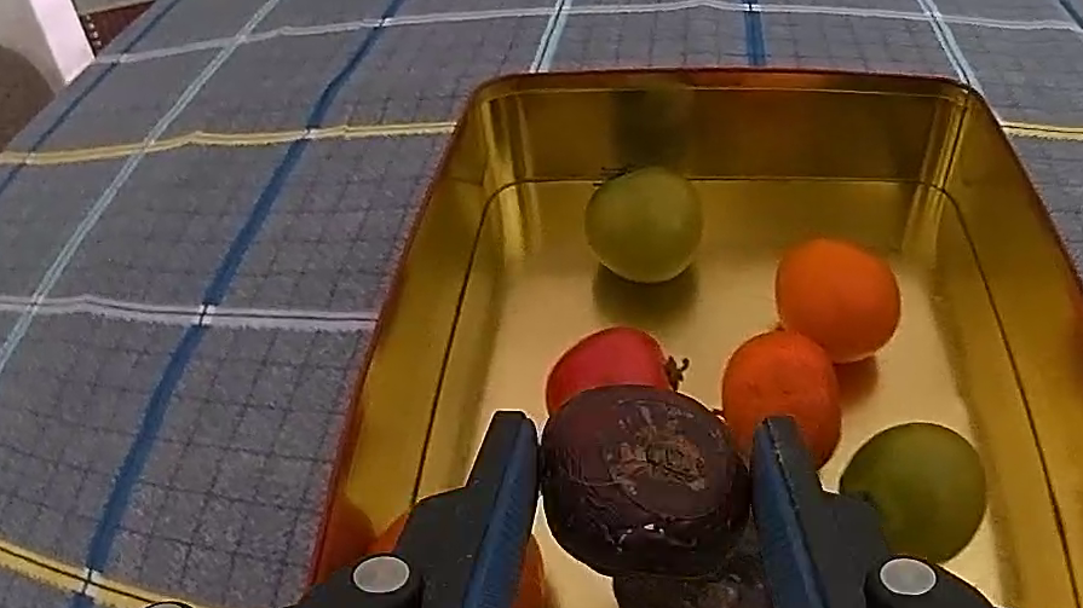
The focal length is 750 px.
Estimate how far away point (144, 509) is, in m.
0.18
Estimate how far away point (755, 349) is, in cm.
17.9
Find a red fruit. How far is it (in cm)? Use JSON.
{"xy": [612, 358], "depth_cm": 18.6}
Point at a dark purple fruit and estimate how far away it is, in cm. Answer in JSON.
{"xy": [646, 482], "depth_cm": 11.0}
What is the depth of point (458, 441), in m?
0.20
